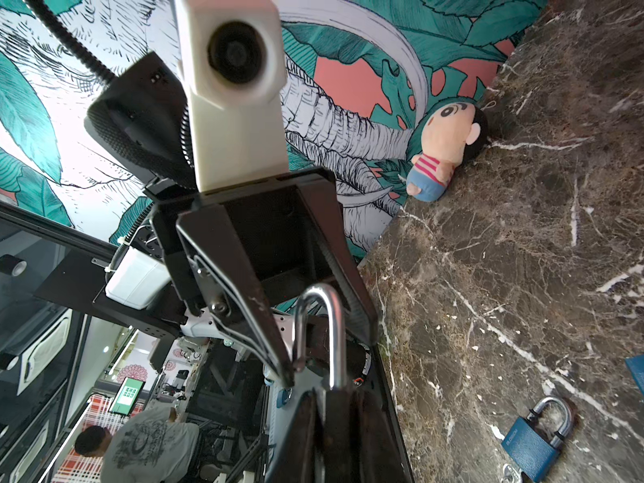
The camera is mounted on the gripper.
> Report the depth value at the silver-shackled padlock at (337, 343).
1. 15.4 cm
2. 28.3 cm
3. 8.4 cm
3
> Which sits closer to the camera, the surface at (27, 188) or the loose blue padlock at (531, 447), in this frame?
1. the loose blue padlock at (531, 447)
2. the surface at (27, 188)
1
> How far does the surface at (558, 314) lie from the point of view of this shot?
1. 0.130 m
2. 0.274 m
2
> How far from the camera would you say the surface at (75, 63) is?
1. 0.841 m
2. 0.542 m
2
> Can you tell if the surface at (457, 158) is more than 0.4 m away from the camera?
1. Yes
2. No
1
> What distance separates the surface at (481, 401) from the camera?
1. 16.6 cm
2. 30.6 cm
2
